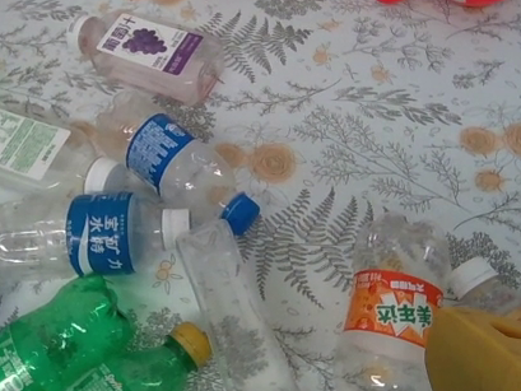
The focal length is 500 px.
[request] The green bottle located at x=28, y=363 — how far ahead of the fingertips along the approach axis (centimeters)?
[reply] 15.9
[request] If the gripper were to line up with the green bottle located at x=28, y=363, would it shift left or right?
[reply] left
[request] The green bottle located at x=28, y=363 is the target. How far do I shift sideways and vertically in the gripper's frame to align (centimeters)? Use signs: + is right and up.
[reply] -10.4, -19.2
